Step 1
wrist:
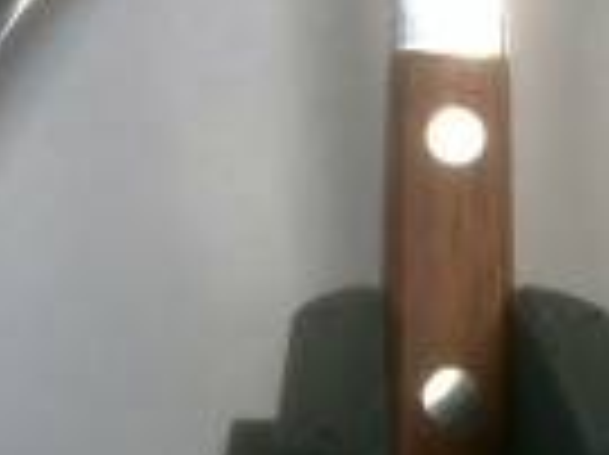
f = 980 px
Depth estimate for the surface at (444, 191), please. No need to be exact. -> about 4 inches
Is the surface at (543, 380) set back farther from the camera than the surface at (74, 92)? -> no
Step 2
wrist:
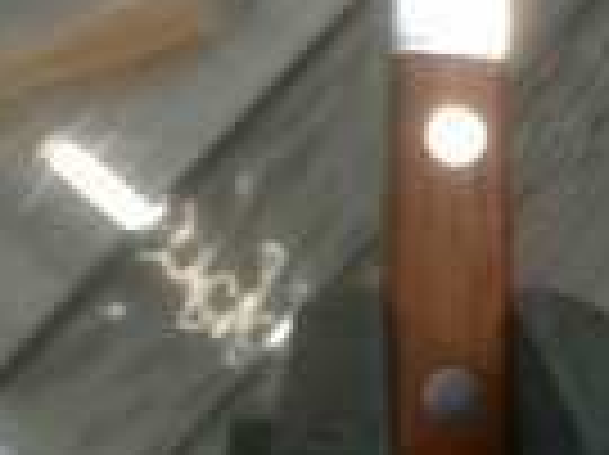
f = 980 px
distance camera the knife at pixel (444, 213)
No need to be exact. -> about 3 inches
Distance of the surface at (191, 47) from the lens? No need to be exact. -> about 11 inches
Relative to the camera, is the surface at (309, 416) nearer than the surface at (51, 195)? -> yes
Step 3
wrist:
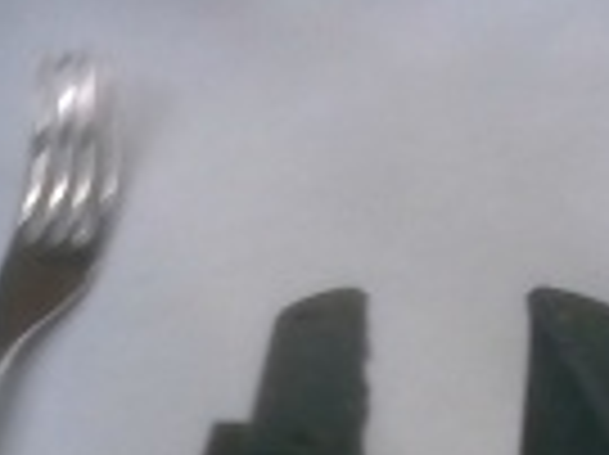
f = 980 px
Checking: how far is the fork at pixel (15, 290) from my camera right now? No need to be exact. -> about 8 inches
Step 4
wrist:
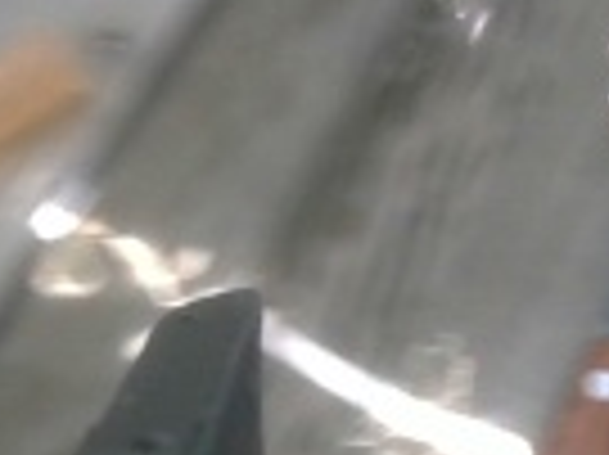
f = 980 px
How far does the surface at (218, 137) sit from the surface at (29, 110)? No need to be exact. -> about 2 inches
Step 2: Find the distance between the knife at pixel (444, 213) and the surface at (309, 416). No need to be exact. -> about 1 inch
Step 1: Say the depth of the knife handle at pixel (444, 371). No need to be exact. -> about 3 inches
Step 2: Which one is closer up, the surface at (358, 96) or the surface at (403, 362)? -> the surface at (403, 362)
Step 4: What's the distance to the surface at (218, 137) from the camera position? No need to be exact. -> about 10 inches
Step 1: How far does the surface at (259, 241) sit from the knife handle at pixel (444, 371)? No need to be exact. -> about 2 inches
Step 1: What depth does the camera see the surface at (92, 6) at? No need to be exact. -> about 6 inches
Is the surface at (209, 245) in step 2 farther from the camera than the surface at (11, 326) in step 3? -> no
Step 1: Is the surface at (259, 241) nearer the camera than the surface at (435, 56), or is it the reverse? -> the surface at (435, 56)
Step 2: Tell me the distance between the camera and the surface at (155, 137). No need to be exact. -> about 10 inches
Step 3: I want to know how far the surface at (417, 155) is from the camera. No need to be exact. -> about 8 inches
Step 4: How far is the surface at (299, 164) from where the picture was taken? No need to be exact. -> about 9 inches
